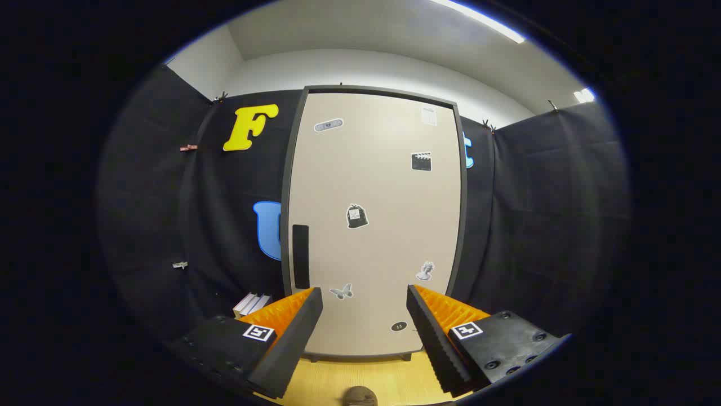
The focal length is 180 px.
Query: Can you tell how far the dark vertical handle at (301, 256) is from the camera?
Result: Roughly 0.367 m.
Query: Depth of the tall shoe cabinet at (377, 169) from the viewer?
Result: Roughly 0.371 m.
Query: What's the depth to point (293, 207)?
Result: Roughly 0.360 m.
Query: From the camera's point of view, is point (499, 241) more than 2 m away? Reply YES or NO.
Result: NO.
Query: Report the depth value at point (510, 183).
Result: Roughly 0.798 m.
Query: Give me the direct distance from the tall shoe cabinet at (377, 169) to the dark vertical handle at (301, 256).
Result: Roughly 0.265 m.
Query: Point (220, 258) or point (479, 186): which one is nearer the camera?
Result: Point (220, 258).
